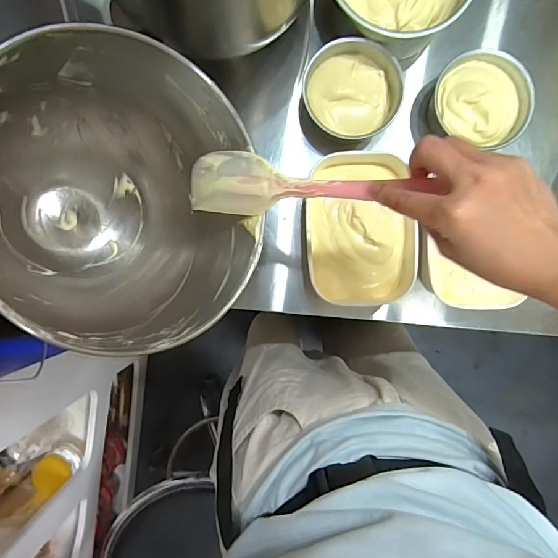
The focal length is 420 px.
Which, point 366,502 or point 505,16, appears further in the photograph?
point 505,16

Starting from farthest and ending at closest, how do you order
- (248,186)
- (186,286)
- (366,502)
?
(186,286) > (248,186) > (366,502)

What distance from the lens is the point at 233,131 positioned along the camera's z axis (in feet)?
1.183

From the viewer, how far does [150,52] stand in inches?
12.57

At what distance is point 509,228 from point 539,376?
1.407m

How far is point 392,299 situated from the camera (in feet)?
1.577

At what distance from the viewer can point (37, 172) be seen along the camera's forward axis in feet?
1.400

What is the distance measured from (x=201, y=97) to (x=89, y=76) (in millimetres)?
97

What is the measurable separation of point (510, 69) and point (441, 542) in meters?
0.485

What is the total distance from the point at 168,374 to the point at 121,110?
1127 mm

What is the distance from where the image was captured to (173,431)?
4.513 feet

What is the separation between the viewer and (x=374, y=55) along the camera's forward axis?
1.549ft

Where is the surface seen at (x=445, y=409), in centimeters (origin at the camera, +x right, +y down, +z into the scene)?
(18.0, 14.1, 45.0)

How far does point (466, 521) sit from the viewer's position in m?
0.277

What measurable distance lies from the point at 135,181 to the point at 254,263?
0.205 m

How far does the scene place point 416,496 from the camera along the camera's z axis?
29.0cm

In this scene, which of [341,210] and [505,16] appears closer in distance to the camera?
[341,210]

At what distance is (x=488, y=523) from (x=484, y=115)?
0.404 meters

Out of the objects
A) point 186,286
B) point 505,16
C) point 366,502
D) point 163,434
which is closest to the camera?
point 366,502

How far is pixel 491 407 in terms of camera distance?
1.398 meters

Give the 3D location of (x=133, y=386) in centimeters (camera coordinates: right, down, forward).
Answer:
(-43.0, 31.7, 122.6)

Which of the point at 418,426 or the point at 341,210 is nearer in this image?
the point at 418,426

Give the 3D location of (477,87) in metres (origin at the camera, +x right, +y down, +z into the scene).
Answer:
(0.221, -0.213, 0.463)
